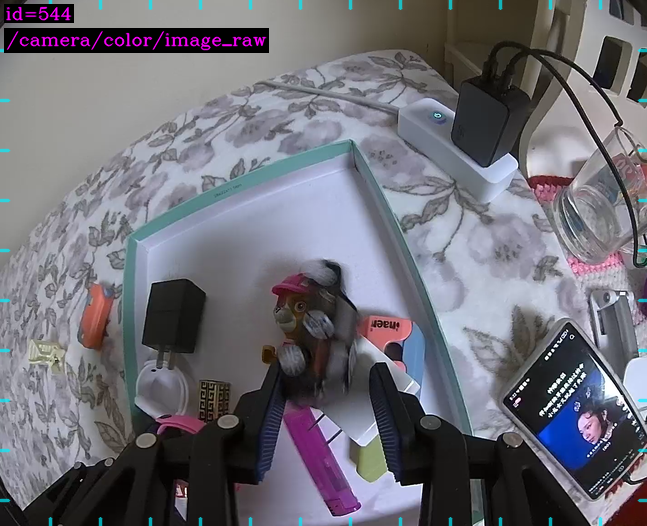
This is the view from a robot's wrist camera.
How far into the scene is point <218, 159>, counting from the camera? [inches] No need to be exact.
Around 11 inches

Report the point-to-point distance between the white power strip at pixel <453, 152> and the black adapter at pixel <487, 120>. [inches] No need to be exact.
Around 2 inches

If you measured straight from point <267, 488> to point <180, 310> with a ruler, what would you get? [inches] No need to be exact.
Around 6 inches

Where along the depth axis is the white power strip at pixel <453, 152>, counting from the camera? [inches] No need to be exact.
Around 8 inches

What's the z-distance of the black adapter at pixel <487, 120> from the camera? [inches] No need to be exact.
Around 6 inches

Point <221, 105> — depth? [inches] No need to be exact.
Around 14 inches

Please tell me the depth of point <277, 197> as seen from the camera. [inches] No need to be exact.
Around 10 inches

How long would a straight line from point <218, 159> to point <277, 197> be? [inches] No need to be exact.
Around 4 inches

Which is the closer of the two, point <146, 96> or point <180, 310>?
Point <180, 310>

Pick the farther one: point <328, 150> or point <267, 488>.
Point <328, 150>

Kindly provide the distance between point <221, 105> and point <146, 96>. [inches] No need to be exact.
Around 6 inches

